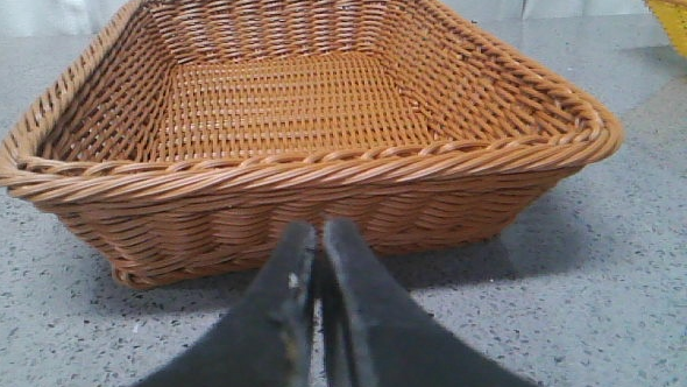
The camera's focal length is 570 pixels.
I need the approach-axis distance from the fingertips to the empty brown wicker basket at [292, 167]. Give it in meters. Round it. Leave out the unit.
0.08
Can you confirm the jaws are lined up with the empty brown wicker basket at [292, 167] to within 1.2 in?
yes
